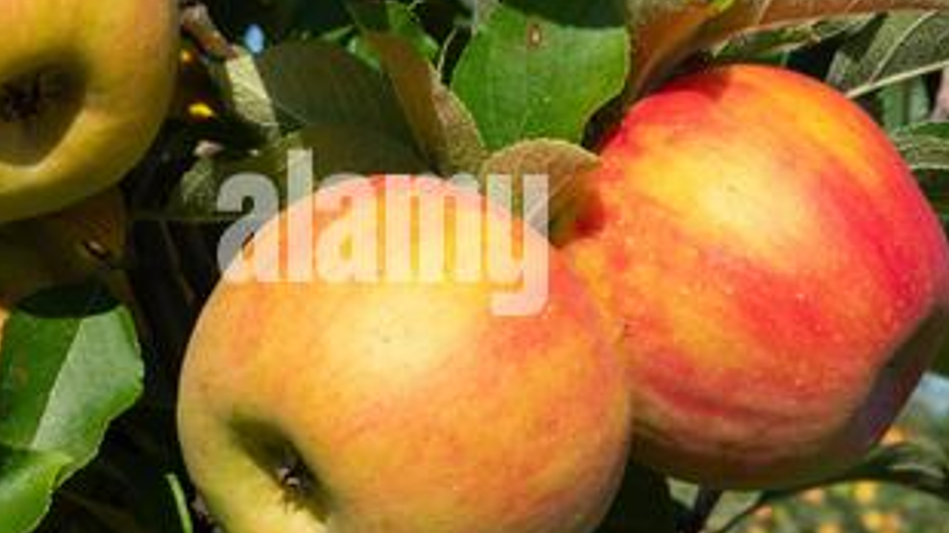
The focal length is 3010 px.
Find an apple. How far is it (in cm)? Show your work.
Location: (402, 408)
Opposite edges: (215, 292), (595, 525)
Size in the image = √((595 − 215)² + (525 − 292)²) = 446 px
Real size ≈ 7.5 cm
Depth = focal length × real size ÷ size in the image = 3010 × 7.5 ÷ 446 = 50.6 cm
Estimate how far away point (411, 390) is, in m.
0.50
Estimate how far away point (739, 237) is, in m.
0.54
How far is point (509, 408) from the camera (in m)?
0.51
